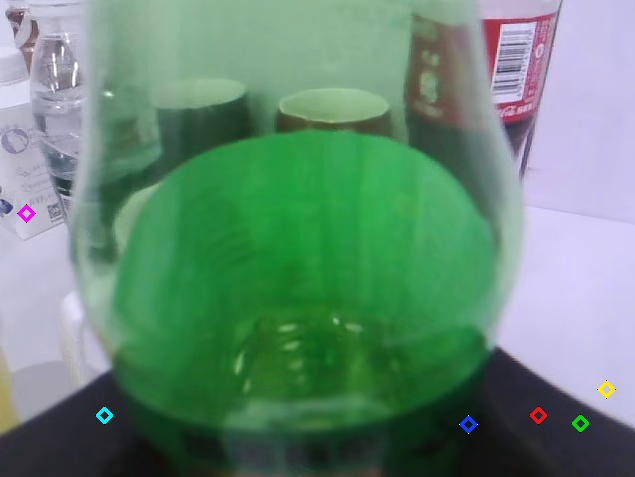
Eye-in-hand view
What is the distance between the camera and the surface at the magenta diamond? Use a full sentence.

Judging by eye, the surface at the magenta diamond is 36.2cm from the camera.

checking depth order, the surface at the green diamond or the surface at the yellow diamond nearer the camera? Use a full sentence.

Of the surface at the yellow diamond and the surface at the green diamond, the one nearer the lens is the surface at the green diamond.

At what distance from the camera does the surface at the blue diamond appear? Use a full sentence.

The surface at the blue diamond is at a depth of 7.6cm.

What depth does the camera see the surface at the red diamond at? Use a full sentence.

The distance between the lens and the surface at the red diamond is 6.7cm.

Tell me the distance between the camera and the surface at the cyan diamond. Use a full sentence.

The depth of the surface at the cyan diamond is 6.9cm.

